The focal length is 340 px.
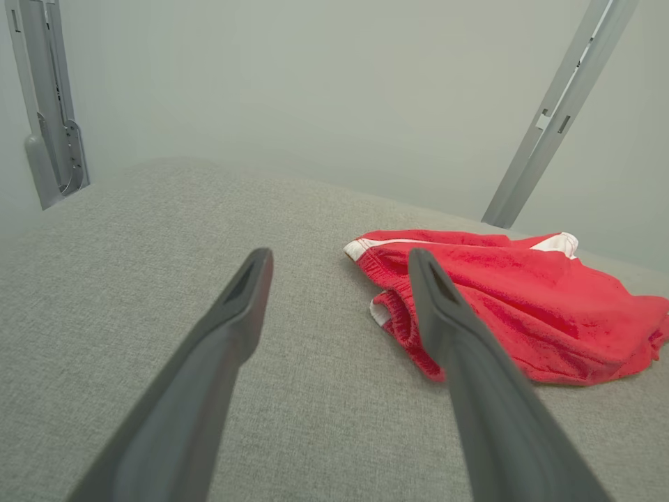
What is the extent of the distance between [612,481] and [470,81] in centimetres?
63.1

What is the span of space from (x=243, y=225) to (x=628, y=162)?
0.783 meters

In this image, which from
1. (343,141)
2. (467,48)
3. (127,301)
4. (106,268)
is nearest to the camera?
(127,301)

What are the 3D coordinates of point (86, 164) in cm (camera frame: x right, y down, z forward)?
(-61.4, -21.3, 80.8)

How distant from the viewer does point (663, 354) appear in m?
0.299

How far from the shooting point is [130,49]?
65.0 centimetres

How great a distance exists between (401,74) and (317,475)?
2.152 feet

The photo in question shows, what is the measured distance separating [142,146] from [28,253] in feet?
1.985

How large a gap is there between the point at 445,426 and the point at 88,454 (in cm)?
19.2

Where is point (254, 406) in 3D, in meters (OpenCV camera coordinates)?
(-0.045, 0.088, 0.193)

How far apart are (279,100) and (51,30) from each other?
0.467 m

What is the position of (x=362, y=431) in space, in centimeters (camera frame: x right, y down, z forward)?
(1.6, 10.2, 19.5)

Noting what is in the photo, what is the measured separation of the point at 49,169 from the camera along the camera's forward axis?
67.9 cm

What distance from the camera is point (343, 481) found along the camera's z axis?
0.175m

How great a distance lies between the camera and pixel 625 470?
205 millimetres

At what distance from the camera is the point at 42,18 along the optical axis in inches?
22.98

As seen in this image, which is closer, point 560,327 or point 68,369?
point 68,369

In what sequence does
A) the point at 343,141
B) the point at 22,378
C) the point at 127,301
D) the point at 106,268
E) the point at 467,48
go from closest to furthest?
the point at 22,378 → the point at 127,301 → the point at 106,268 → the point at 467,48 → the point at 343,141

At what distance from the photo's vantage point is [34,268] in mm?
241

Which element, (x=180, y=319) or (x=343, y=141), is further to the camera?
(x=343, y=141)

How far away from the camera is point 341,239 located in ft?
1.108

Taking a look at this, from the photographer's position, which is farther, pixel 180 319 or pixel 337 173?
pixel 337 173

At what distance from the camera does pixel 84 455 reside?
6.25 inches
